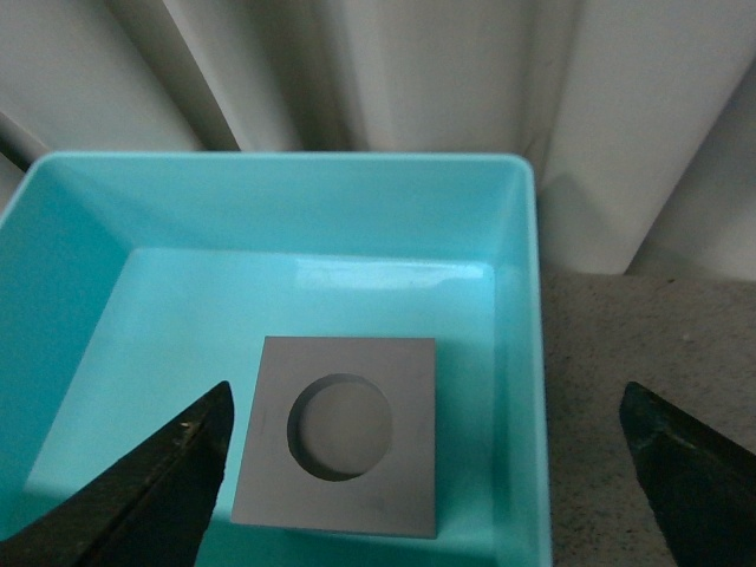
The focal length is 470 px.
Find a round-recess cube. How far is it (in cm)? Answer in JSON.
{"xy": [336, 444], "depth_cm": 22.7}
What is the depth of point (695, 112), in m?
0.210
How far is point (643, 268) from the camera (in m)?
0.348
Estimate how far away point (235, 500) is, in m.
0.209
